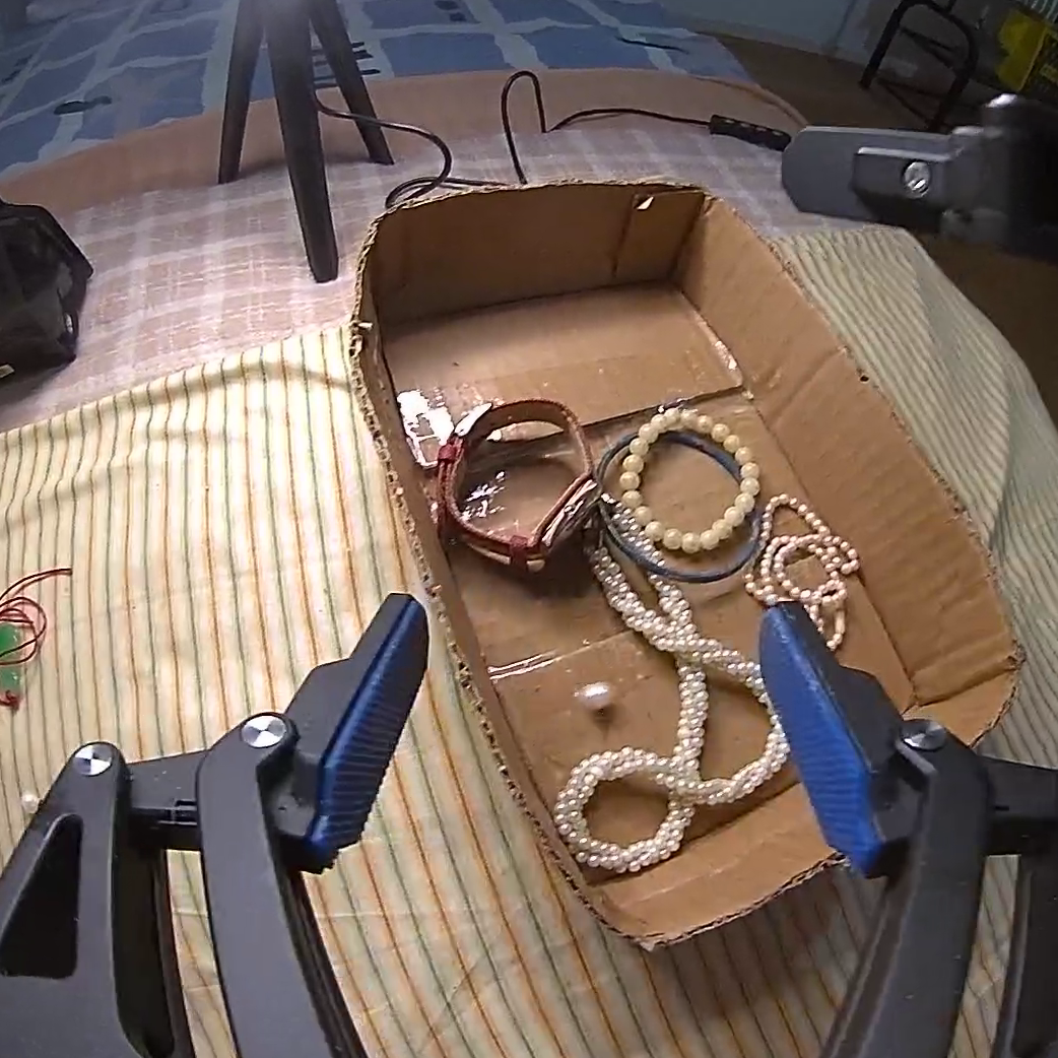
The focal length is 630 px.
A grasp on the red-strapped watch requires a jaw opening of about 5.7cm.
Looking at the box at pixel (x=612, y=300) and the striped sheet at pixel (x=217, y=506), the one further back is the box.
